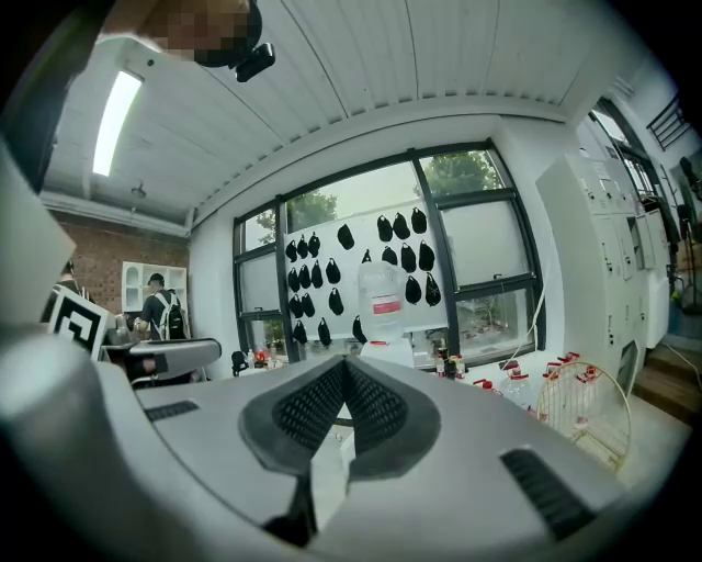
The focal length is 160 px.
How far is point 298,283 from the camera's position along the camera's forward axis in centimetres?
182.9

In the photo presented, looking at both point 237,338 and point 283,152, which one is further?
point 237,338

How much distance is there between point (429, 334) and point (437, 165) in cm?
170.1

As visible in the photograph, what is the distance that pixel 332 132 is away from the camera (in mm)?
1333

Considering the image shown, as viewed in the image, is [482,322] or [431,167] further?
[431,167]

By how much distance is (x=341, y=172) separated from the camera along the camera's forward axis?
1.724 m

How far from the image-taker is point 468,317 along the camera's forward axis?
1.287 m

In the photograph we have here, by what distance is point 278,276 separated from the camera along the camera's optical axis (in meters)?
1.834

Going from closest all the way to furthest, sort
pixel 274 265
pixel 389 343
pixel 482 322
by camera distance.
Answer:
pixel 389 343 → pixel 482 322 → pixel 274 265

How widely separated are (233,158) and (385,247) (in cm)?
205.0

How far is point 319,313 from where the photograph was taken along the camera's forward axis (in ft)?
5.721

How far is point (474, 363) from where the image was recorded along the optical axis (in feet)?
3.858

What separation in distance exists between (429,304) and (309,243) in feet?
4.532

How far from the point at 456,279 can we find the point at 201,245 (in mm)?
3518

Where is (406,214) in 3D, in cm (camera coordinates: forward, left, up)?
(147.7, -54.0, 60.0)

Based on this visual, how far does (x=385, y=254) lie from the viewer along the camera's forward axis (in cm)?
152.0

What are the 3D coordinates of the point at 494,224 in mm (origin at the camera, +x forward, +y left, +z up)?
(1189, -1316, 483)

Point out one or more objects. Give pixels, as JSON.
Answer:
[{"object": "backpack", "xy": [165, 312]}]
